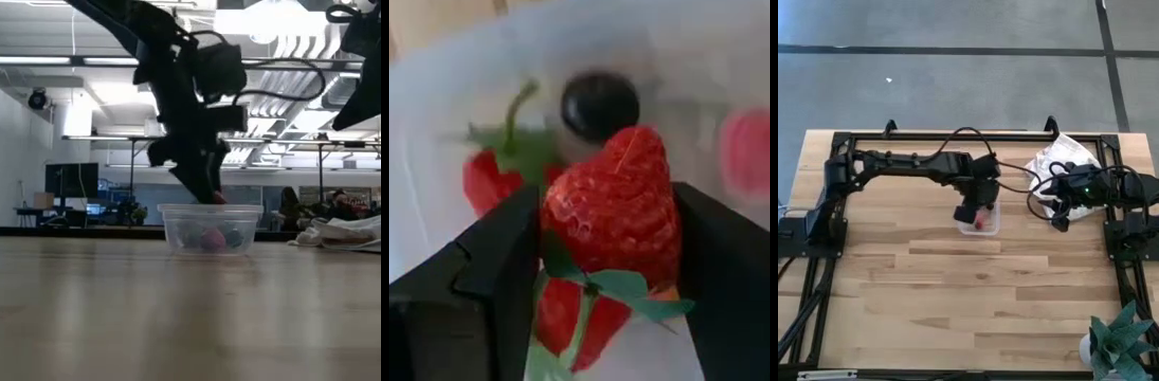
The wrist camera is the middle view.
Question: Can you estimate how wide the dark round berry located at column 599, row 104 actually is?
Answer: Roughly 2.7cm

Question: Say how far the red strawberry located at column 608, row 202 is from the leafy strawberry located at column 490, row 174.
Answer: Roughly 7.6cm

